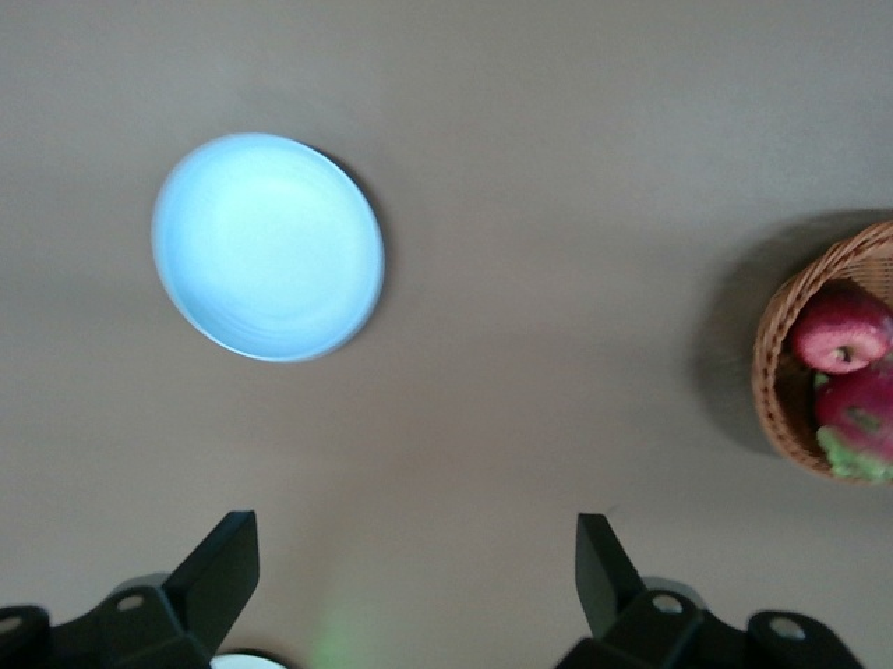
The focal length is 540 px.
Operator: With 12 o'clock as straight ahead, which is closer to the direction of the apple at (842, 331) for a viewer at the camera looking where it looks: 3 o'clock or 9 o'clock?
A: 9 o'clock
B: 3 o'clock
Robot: B
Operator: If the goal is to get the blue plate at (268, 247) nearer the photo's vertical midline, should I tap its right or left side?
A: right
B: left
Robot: B
